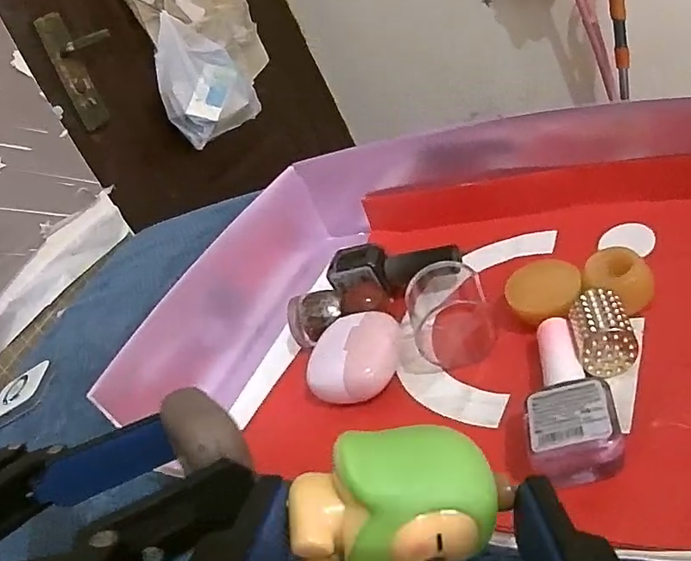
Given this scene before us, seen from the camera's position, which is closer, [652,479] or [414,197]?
[652,479]

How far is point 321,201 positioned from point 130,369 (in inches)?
7.55

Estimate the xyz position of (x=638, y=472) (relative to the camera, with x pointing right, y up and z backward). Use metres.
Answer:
(0.103, -0.066, -0.157)

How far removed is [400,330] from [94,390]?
0.164 meters

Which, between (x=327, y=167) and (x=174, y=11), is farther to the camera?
(x=174, y=11)

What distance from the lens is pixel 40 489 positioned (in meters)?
0.154

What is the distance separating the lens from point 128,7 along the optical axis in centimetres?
95.9

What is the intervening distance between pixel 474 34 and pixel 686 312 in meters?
1.256

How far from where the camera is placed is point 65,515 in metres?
0.293

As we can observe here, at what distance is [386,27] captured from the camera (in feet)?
4.407

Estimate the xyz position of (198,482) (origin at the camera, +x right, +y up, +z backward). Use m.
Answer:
(-0.041, -0.053, -0.132)

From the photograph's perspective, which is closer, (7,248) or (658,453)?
(658,453)

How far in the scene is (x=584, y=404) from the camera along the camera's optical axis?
173 millimetres

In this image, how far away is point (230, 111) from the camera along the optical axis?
104.5cm

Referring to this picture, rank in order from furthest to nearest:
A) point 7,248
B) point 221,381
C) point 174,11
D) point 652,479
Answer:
point 174,11 > point 7,248 > point 221,381 > point 652,479

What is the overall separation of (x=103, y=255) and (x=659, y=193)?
83.6cm

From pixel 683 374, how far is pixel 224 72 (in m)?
1.042

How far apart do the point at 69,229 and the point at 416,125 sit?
1.045 metres

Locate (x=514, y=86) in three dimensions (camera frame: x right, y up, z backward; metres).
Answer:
(0.436, 0.532, -1.306)

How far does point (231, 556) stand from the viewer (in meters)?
0.081

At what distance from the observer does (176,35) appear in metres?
0.997

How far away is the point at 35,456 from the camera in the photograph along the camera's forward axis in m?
0.159

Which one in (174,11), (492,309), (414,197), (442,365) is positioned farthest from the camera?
(174,11)
